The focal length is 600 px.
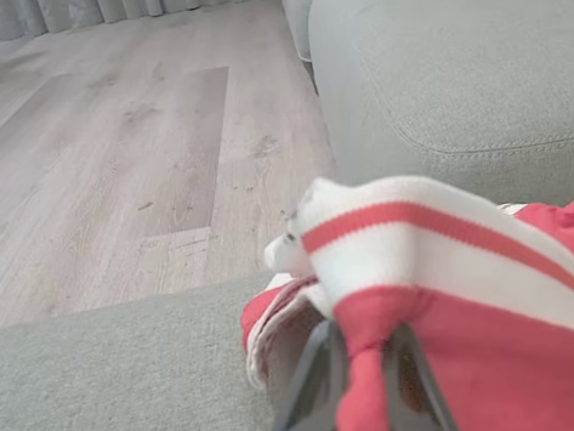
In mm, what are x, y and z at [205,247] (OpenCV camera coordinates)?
(-148, 60, 1122)

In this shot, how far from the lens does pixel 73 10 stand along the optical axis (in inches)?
136.27

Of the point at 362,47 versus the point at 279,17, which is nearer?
the point at 362,47

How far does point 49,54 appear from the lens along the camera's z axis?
2955mm

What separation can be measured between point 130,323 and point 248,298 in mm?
60

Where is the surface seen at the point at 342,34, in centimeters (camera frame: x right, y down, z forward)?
(9.0, -28.2, 96.7)

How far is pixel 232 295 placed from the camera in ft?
1.03

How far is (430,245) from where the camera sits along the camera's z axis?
10.4cm

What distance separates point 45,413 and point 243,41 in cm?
243.6

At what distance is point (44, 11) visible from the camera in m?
3.45

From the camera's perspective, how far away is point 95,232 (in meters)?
1.24

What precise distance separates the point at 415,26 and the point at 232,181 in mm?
658

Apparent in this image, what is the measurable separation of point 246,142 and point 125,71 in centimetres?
108.0

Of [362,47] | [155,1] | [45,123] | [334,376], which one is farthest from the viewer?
[155,1]

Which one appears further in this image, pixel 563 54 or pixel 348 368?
pixel 563 54

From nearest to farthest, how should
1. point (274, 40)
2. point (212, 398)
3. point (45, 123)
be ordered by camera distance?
point (212, 398)
point (45, 123)
point (274, 40)

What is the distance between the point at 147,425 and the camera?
0.744 feet

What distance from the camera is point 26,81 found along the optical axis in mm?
2531

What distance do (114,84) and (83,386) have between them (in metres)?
2.16

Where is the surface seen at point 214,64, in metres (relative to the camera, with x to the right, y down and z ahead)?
(-0.258, -0.544, 2.297)

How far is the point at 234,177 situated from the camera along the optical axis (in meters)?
1.37

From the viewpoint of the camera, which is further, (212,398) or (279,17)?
(279,17)

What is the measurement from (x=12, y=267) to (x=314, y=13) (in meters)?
0.79
